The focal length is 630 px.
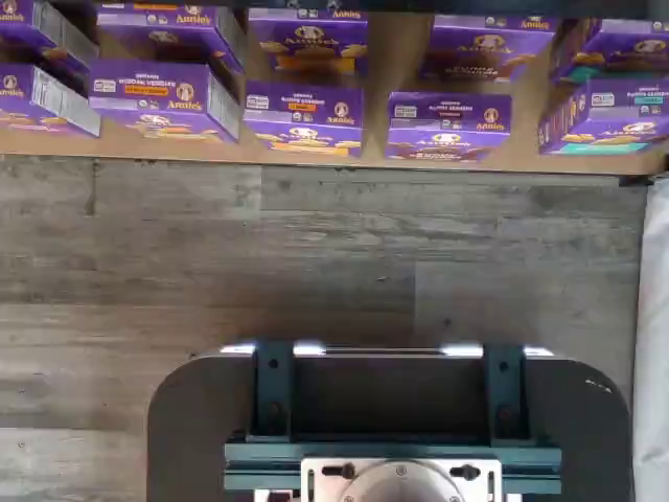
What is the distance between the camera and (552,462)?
0.603 m

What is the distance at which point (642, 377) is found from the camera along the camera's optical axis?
961 mm

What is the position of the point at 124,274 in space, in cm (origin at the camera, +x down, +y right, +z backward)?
(2.0, -35.1, -101.7)

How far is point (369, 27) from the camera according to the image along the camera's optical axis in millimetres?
923

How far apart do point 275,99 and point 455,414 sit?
406 mm

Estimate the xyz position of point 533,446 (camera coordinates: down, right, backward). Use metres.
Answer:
(0.175, 0.181, -0.603)

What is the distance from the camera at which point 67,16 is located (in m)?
0.862

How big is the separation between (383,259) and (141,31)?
0.475 meters

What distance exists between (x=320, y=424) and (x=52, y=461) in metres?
0.580

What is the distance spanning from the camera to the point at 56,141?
0.945 meters

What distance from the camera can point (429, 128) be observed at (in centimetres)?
72.7

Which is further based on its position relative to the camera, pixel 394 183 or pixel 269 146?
pixel 394 183

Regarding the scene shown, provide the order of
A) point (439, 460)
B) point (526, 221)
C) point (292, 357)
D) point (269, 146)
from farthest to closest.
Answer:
point (526, 221)
point (269, 146)
point (292, 357)
point (439, 460)

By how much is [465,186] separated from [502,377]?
0.427 metres

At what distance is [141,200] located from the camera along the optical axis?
101.4cm

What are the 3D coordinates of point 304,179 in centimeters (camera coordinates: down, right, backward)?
(-13.2, -6.2, -100.4)

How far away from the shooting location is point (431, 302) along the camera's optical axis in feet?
3.282

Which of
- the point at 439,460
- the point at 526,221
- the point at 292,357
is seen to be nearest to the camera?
the point at 439,460

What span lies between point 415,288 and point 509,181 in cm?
22.3

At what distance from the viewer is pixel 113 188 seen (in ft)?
3.330

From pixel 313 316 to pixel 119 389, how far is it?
0.332 metres

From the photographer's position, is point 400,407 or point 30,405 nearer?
point 400,407

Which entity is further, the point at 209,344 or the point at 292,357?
the point at 209,344
